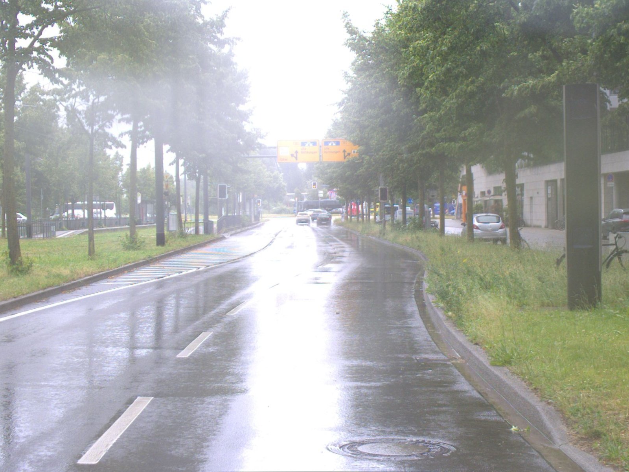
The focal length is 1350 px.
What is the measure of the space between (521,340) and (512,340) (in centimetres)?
14

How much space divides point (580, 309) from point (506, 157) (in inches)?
830

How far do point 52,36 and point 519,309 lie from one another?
14.1 m

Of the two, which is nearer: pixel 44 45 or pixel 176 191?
pixel 44 45

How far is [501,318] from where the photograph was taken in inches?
628

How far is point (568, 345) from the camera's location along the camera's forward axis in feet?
42.7

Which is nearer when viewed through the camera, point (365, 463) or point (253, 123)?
point (365, 463)

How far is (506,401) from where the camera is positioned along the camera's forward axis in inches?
457

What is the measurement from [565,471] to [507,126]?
3161cm

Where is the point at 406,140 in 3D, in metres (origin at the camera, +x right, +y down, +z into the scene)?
(4.74, -4.89, 69.32)

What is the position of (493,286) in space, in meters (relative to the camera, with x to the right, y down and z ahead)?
(2.57, 0.73, 19.32)

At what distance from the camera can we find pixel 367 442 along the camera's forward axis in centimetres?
880

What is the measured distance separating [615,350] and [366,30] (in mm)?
36332

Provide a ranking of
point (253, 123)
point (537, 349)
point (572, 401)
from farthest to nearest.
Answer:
point (253, 123)
point (537, 349)
point (572, 401)

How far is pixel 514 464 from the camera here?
806 cm

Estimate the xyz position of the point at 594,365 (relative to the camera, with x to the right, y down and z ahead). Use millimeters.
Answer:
(2359, 1084, 11356)

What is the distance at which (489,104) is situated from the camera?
128ft

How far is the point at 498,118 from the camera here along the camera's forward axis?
38949 millimetres

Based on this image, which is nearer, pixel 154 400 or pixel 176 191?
pixel 154 400

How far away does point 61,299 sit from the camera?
73.9 feet

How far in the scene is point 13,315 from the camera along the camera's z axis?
61.1 feet

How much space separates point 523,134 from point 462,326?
1993 cm

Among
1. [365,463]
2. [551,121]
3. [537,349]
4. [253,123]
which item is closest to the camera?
[365,463]
